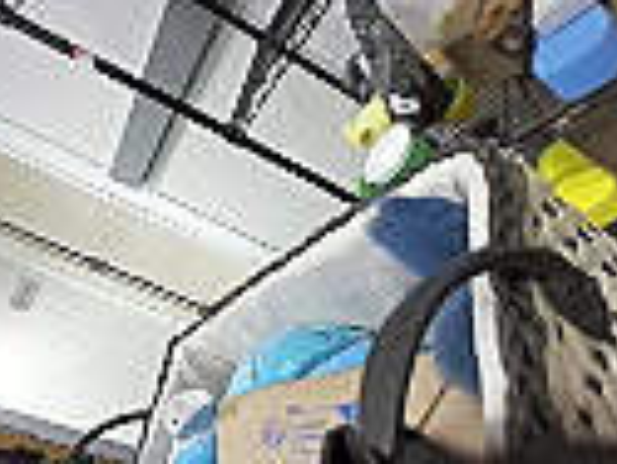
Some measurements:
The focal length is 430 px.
(1) Can you tell me which is farther away, pixel 402,27 or pixel 2,338?
Solution: pixel 2,338
(2) Pixel 224,86 — depth, in cm?
Solution: about 125cm
(3) Which would the camera see as farther away: pixel 125,106 or pixel 12,397?
Solution: pixel 12,397
(4) distance from camera to pixel 96,348, in cm?
Solution: about 254cm
(5) How far away from the viewer does pixel 7,214 sit, in cm?
Solution: about 246cm
(6) Any idea how far pixel 125,106 is from pixel 7,214, in cm?
Solution: about 164cm
(7) what's the real distance pixel 2,338 to pixel 402,27
Measure in cm.
Solution: about 257cm
